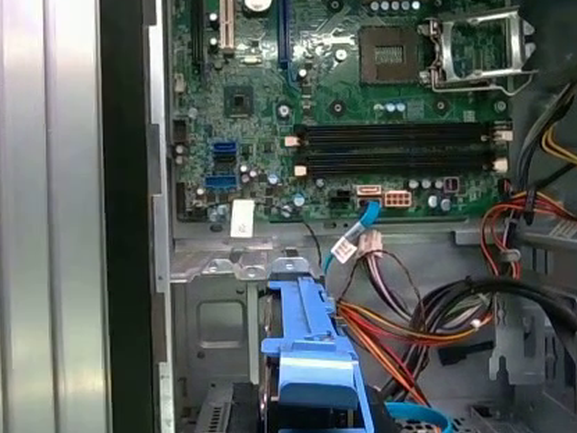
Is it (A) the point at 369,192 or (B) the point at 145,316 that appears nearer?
(B) the point at 145,316

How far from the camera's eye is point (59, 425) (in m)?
0.42

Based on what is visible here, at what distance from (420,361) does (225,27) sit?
262mm

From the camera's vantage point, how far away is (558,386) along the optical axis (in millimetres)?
359

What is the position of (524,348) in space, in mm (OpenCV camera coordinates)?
(155, 86, 366)

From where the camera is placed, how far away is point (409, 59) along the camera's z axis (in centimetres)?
39.5

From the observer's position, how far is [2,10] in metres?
0.40

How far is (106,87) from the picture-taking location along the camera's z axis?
236mm

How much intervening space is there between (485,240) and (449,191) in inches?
1.82

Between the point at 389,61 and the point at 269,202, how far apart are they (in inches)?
5.27

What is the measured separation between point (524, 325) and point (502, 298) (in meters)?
0.02

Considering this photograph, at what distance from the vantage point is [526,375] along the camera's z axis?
0.37 m

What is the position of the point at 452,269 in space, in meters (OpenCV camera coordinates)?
(0.122, 0.039, 0.416)

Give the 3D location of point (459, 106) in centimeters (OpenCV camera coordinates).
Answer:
(12.4, -8.0, 40.0)

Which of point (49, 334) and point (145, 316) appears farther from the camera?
point (49, 334)

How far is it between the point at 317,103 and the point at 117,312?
22.0 centimetres

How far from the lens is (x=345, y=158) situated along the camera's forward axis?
1.293ft

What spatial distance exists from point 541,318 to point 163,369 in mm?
251

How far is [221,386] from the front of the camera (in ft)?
1.36

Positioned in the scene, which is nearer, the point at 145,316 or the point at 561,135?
the point at 145,316

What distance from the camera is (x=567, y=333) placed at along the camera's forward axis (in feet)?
1.03
